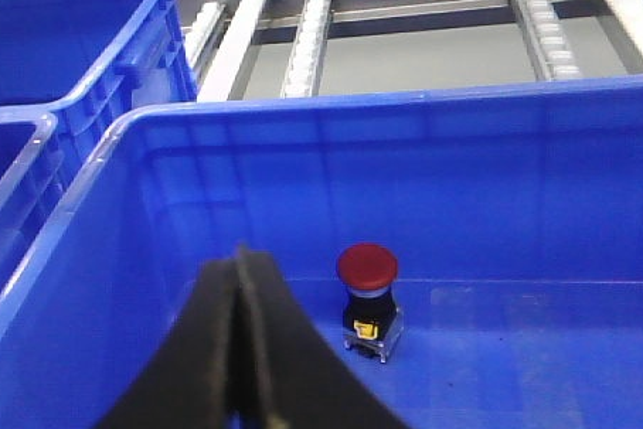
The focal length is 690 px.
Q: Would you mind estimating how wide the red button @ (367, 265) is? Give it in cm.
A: My estimate is 3.7cm.
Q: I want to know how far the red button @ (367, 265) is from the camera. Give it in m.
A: Roughly 0.441m from the viewpoint.
